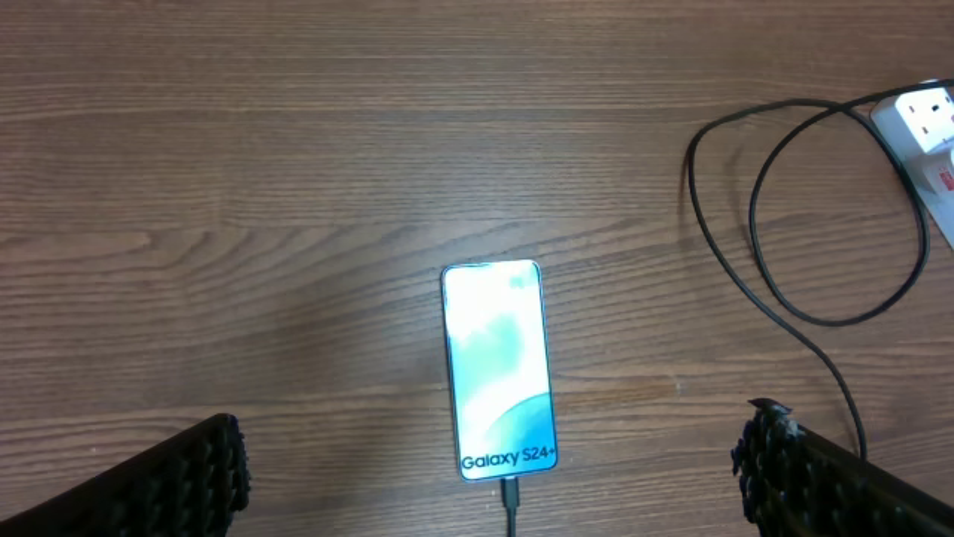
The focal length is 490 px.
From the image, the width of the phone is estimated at 7.3 centimeters.
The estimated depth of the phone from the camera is 36.2 centimeters.
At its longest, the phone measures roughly 15.6 centimeters.
